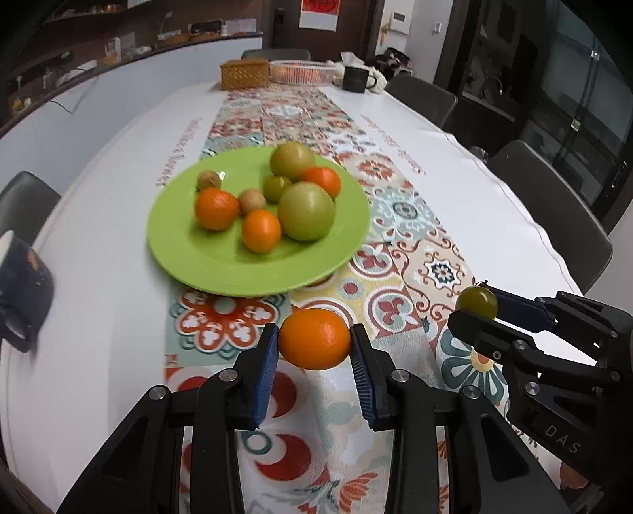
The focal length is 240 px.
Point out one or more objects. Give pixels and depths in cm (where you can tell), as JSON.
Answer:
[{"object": "table", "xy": [102, 316]}, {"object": "plate", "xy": [221, 272], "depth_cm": 17.1}]

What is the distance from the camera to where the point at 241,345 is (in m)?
0.16

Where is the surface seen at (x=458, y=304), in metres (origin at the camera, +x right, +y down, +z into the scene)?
(0.087, 0.021, 0.127)

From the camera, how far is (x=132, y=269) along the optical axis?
18.0 cm

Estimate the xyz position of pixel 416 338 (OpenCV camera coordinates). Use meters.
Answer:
(0.079, 0.054, 0.171)

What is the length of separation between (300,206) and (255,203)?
0.05 metres

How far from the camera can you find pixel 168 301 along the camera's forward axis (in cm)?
16.8

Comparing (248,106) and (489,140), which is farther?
(489,140)

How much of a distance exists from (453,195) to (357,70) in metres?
0.62

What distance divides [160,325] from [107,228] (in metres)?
0.16

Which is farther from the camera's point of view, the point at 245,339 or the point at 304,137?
the point at 304,137

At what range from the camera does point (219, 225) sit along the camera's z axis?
19.3 cm

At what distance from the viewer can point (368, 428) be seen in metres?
0.13

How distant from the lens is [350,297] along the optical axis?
0.614ft

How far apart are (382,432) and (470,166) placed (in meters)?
0.51

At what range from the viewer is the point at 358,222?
212 mm

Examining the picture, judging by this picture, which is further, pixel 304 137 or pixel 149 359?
pixel 304 137

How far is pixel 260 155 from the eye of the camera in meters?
0.28
